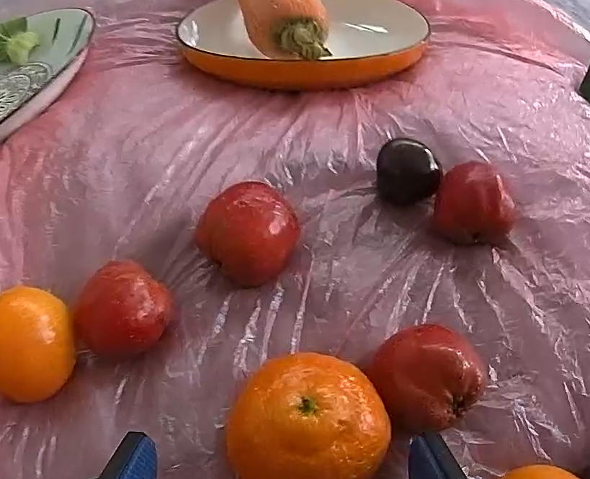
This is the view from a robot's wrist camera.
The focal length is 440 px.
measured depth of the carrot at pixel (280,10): 23.0cm
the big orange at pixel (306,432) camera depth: 9.6cm
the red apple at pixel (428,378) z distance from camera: 11.2cm
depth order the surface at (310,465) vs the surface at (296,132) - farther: the surface at (296,132)
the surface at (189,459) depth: 11.2cm
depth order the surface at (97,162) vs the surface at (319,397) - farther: the surface at (97,162)
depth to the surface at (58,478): 10.3cm
